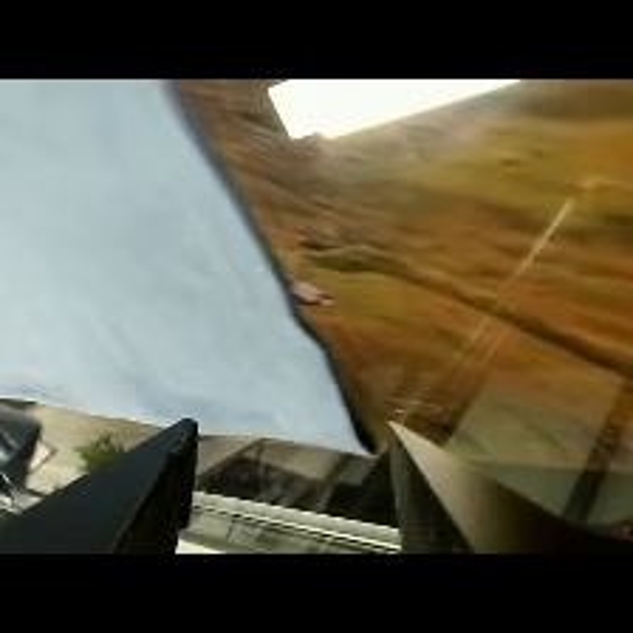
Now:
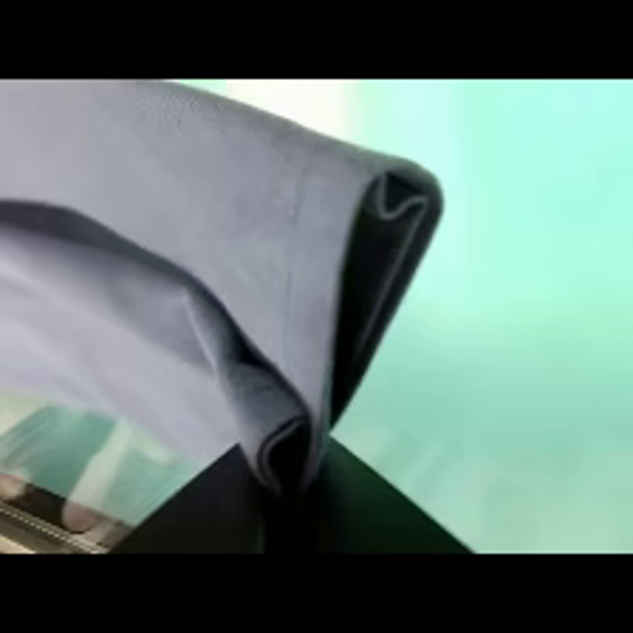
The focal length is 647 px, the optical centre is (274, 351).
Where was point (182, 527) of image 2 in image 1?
on the gripper
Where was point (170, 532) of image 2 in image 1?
on the gripper
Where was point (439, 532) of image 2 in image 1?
on the gripper
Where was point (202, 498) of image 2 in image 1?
on the gripper
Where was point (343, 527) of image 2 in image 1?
on the gripper
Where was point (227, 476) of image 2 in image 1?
on the gripper
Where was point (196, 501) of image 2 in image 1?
on the gripper
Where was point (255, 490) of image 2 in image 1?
on the gripper
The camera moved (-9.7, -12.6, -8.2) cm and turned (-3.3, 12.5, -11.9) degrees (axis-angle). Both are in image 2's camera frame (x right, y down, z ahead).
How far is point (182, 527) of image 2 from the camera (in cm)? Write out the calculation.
Match in image 1: it moves with the camera, so can't triangulate
Estimated depth ≈ 10.6 cm
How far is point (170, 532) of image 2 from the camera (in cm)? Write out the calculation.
Match in image 1: it moves with the camera, so can't triangulate
Estimated depth ≈ 10.4 cm
